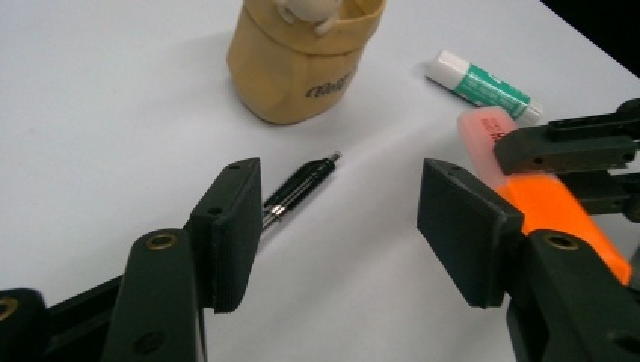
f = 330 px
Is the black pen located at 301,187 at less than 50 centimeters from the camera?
yes
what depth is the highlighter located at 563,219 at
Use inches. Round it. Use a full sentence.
The z-distance from the camera to the highlighter located at 563,219 is 4 inches.
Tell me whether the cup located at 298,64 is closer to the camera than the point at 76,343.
no
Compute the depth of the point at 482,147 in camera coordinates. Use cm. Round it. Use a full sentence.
In camera coordinates, the point at 482,147 has a depth of 14 centimeters.
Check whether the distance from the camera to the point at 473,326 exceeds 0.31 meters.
no
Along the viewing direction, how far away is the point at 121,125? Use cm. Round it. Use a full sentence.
Seen from the camera, the point at 121,125 lies at a depth of 19 centimeters.
